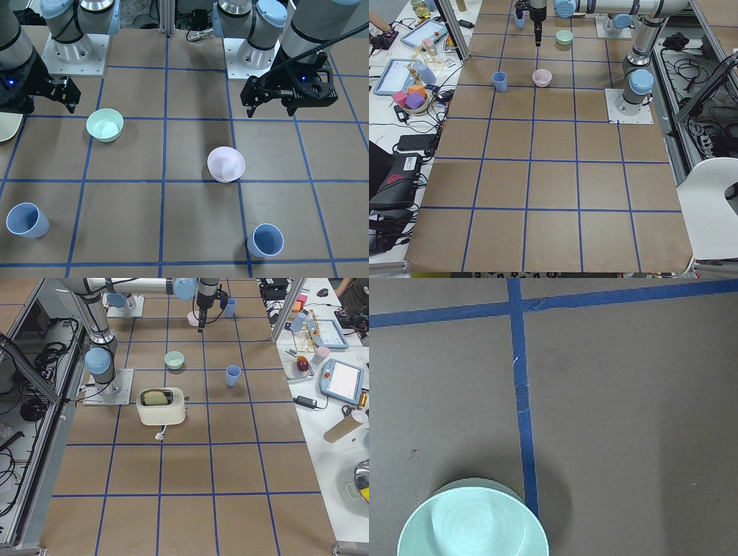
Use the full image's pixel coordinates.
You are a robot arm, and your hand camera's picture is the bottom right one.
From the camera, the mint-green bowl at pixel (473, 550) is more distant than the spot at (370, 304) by 0.068 m.
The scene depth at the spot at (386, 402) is 0.433 m.
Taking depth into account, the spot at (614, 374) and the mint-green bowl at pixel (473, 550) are 0.193 m apart.
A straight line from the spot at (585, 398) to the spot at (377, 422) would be 0.170 m long.
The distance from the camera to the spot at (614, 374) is 0.445 m.
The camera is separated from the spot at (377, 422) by 0.437 m.
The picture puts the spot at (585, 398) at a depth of 0.448 m.
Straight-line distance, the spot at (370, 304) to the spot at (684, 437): 0.273 m.
